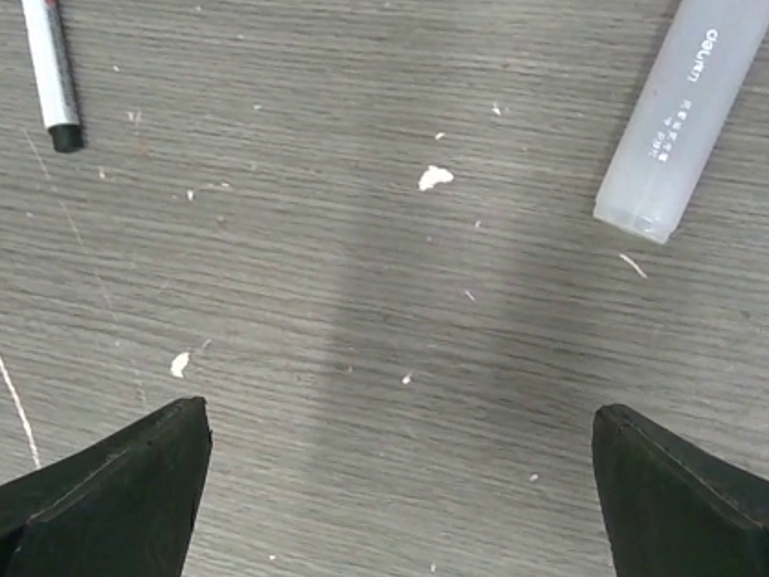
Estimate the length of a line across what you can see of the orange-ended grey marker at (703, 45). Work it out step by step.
Real size ≈ 2.3 cm
Edge pixels: (671, 30), (749, 66)
Size in the image = sqrt((749 - 671)^2 + (66 - 30)^2) = 86 px
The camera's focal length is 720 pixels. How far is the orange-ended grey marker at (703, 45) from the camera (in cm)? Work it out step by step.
Depth = focal length * real size / size in the image = 720 * 2.3 / 86 = 19.3 cm
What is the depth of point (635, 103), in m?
0.207
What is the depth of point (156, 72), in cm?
24.0
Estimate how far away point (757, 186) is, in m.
0.201
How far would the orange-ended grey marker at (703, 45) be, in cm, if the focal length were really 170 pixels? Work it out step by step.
Depth = focal length * real size / size in the image = 170 * 2.3 / 86 = 4.5 cm
